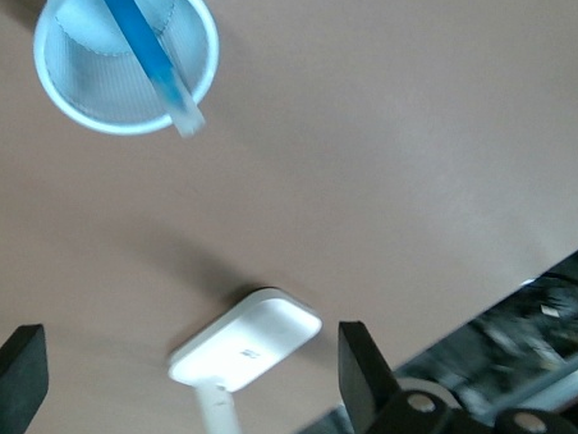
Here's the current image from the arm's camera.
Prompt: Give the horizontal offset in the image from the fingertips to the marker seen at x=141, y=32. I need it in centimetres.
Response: left by 3.4 cm

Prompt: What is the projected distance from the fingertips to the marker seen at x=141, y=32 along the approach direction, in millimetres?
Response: 118 mm

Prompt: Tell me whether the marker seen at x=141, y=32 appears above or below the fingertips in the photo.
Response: above

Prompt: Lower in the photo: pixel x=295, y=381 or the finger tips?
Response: pixel x=295, y=381

